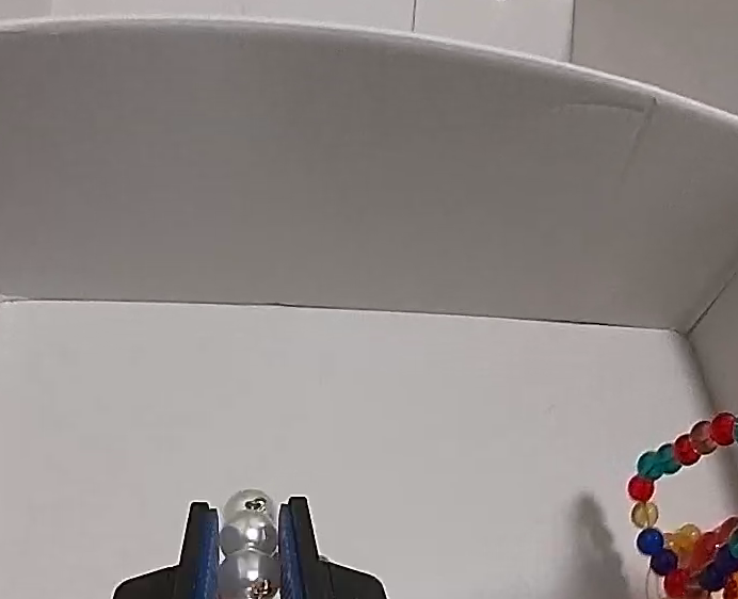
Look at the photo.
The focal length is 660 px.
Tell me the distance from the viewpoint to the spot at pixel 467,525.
approx. 216 mm
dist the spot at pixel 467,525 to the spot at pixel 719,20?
approx. 274 mm
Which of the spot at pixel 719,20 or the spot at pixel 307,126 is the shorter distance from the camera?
the spot at pixel 307,126
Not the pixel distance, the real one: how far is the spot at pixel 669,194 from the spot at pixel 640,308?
approx. 69 mm
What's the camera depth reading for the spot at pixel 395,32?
approx. 178 mm
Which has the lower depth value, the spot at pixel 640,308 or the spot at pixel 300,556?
the spot at pixel 300,556
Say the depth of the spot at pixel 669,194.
approx. 235 mm
